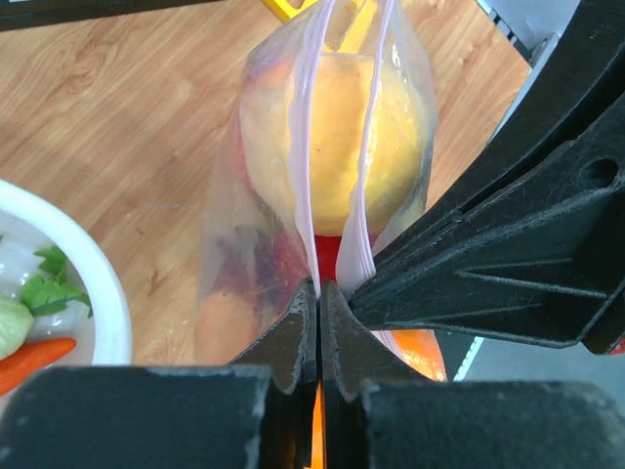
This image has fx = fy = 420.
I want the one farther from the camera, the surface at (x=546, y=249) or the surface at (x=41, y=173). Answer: The surface at (x=41, y=173).
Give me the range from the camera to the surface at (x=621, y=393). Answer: Approximately 58.3 cm.
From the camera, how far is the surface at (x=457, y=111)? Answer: Approximately 51.2 cm.
